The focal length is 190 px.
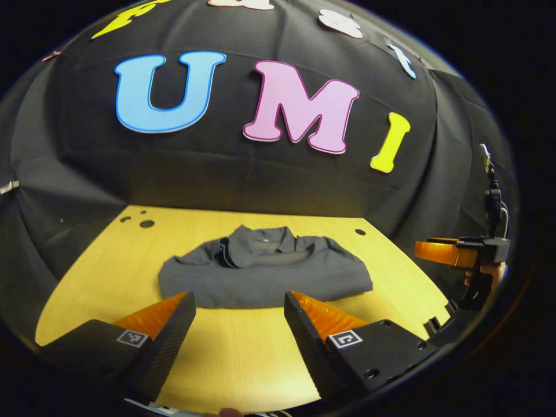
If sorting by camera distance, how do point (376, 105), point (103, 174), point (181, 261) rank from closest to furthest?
point (181, 261)
point (103, 174)
point (376, 105)

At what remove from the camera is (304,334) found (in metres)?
0.09

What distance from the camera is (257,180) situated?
632 mm

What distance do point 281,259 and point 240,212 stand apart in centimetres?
31.5

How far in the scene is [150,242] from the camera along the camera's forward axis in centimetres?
42.7

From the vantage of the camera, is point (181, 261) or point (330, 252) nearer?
point (181, 261)

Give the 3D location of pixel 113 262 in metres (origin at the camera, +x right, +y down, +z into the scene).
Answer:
(-0.403, 0.155, 0.308)

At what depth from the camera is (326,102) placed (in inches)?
19.77

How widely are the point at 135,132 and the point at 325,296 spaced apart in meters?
0.73

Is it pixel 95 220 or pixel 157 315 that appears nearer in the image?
pixel 157 315

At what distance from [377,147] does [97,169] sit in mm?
1081

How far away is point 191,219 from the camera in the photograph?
59.3 cm

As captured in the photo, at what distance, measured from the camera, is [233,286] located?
0.35 metres

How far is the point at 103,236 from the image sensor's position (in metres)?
0.37

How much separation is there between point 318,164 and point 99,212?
0.90 meters

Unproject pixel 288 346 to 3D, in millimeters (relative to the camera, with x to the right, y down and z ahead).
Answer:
(36, 274, 244)

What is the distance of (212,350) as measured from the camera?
20.4cm
